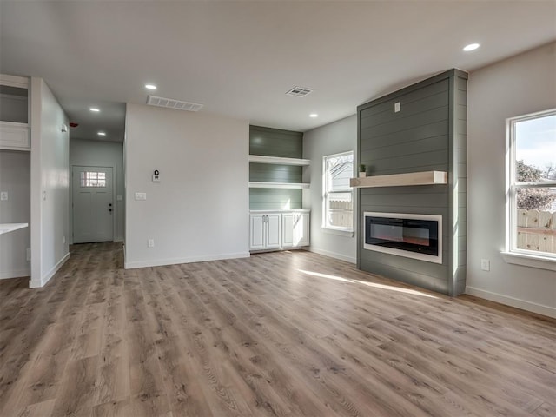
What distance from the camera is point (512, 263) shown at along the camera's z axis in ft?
10.5

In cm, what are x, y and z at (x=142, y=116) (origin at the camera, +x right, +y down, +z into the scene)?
(-230, -155, 495)

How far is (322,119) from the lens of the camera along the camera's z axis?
5770mm

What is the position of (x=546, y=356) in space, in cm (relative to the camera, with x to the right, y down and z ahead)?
(199, 110, 218)

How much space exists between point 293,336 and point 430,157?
283 centimetres

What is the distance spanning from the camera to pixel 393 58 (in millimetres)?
3242

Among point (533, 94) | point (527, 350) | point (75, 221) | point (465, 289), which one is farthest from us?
point (75, 221)

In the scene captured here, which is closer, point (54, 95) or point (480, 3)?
point (480, 3)

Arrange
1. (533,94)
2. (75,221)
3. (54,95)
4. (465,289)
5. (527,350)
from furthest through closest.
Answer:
1. (75,221)
2. (54,95)
3. (465,289)
4. (533,94)
5. (527,350)

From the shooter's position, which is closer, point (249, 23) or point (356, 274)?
point (249, 23)

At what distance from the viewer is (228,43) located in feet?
9.68

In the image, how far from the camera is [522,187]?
124 inches

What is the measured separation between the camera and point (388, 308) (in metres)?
3.13

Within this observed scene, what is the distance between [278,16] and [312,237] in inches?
188

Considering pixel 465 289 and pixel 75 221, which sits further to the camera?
pixel 75 221

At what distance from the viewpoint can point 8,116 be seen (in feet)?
13.9

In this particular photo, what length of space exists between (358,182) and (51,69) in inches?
172

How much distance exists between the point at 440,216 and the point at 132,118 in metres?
4.90

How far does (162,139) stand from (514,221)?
519 cm

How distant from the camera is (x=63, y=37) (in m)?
2.85

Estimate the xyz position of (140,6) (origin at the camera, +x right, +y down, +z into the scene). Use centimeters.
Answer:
(-112, -164, 238)

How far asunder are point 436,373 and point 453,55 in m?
3.12

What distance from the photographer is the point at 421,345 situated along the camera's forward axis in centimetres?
235
